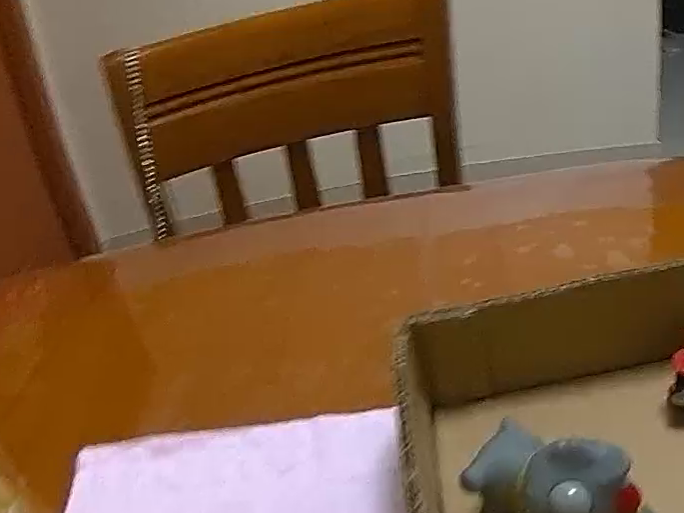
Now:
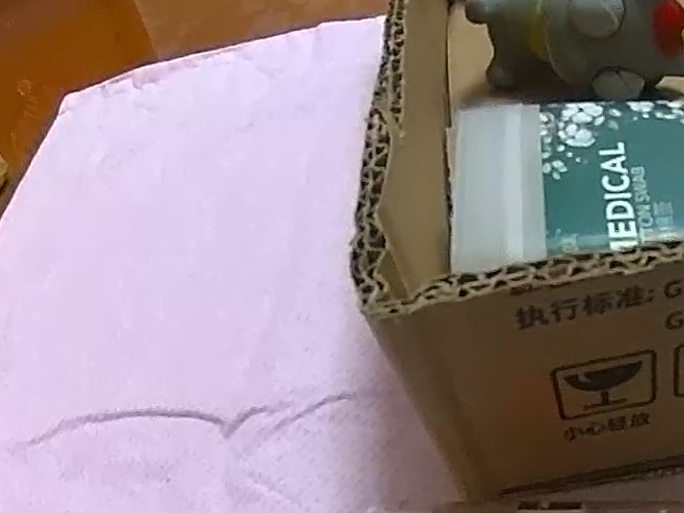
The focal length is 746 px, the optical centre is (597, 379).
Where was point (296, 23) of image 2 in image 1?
[293, 409]
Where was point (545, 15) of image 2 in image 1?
[526, 492]
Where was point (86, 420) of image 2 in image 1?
out of view
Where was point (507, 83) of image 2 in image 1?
out of view
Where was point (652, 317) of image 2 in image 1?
out of view
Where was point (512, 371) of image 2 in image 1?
out of view
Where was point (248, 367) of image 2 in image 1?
out of view
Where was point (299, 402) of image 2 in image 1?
out of view
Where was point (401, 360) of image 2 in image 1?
out of view
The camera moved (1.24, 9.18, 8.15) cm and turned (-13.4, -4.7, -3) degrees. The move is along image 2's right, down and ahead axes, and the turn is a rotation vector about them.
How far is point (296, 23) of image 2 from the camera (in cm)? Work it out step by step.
Match in image 1: (293, 409)
Lens distortion: too large to triangulate
Depth ≈ 32.6 cm
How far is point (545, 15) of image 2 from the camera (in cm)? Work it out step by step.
Match in image 1: (526, 492)
Lens distortion: too large to triangulate
Depth ≈ 21.2 cm
